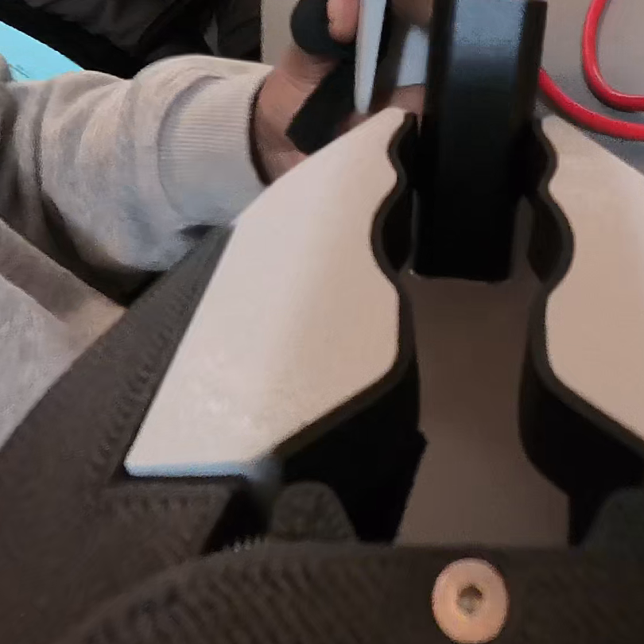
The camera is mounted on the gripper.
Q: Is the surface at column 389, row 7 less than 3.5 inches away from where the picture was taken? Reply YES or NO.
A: NO
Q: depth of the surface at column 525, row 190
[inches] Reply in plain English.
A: It's about 4.8 inches away.
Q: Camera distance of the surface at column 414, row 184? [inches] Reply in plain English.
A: 5.0 inches or so.
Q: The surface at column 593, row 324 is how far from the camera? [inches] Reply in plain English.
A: About 3.1 inches.
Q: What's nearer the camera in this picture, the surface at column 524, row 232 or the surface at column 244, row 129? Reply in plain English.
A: That's the surface at column 524, row 232.
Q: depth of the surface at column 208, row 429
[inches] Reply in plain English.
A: Approximately 3.0 inches.
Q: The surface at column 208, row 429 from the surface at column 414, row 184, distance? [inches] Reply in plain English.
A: Roughly 2.7 inches.
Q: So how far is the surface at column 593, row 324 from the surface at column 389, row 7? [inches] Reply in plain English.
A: Straight line: 6.4 inches.
